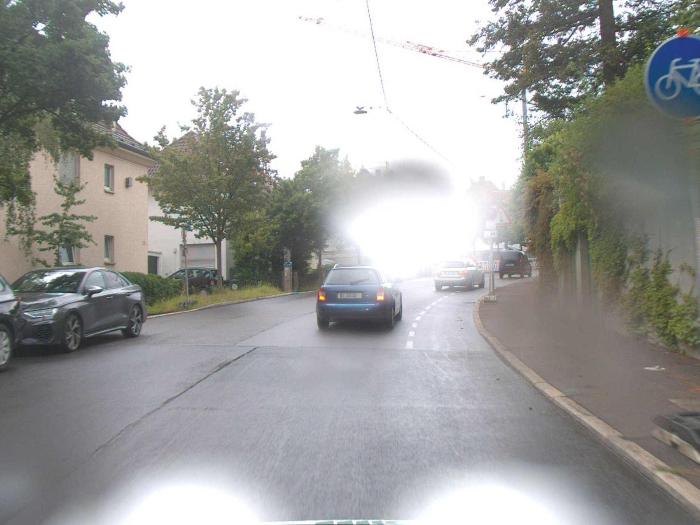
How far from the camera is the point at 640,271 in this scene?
39.6 feet

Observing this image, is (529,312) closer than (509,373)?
No

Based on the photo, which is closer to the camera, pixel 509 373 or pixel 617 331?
pixel 509 373

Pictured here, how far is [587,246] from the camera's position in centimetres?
1717

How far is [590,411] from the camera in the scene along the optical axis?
6.80 metres

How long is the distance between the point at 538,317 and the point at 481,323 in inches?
69.8

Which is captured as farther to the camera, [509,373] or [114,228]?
[114,228]

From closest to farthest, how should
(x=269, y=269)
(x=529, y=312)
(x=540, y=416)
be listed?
(x=540, y=416) → (x=529, y=312) → (x=269, y=269)

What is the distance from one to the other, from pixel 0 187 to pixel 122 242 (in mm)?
16220

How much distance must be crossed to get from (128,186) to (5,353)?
75.6 feet

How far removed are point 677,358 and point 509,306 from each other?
38.4 ft

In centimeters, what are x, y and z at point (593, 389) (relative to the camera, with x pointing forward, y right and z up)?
(779, 266, -132)

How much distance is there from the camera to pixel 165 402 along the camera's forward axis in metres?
7.54

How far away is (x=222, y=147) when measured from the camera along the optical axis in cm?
2748

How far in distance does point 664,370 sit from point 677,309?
2050 millimetres

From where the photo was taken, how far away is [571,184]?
1330cm

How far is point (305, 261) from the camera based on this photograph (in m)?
46.7

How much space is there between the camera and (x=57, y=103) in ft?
43.5

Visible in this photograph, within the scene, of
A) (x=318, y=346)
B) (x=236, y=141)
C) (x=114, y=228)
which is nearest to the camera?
(x=318, y=346)

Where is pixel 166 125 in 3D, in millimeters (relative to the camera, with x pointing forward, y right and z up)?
(28171, -7393, 5231)

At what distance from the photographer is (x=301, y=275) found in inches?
1829

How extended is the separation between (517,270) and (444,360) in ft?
126

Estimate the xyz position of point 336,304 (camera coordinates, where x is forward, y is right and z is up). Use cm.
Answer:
(1492, -28, -85)
